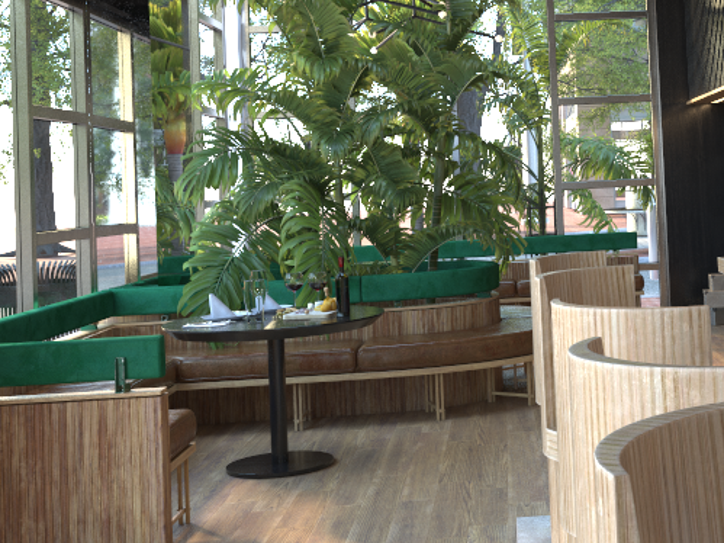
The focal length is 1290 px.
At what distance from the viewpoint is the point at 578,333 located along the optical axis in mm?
2663

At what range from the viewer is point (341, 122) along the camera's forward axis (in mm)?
8724

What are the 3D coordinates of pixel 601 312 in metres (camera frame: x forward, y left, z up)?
(2.60, -0.48, -0.09)

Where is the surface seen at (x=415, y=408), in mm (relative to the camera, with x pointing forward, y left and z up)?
(8177, -341, -840)

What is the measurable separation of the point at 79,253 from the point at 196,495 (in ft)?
8.04

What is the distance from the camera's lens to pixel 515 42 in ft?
40.1

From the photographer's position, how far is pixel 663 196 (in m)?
12.0

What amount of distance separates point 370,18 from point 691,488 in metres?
10.2

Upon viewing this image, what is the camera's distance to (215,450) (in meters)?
7.42

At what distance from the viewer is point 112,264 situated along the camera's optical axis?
8.40 meters

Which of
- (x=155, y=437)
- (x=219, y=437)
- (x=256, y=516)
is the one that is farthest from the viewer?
(x=219, y=437)

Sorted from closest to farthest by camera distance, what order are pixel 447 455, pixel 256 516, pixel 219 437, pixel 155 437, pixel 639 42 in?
pixel 155 437
pixel 256 516
pixel 447 455
pixel 219 437
pixel 639 42

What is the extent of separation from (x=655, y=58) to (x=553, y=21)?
3.44 ft

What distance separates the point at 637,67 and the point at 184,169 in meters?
5.41

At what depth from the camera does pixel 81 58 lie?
826 cm

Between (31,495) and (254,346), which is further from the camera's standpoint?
(254,346)

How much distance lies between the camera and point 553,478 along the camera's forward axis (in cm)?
434

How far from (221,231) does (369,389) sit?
134cm

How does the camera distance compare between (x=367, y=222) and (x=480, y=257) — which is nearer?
(x=367, y=222)

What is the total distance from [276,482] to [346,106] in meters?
3.02

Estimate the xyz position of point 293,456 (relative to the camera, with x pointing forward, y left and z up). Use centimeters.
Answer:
(696, 33, -94)

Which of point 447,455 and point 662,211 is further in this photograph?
point 662,211

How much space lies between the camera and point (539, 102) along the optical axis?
12.2 meters
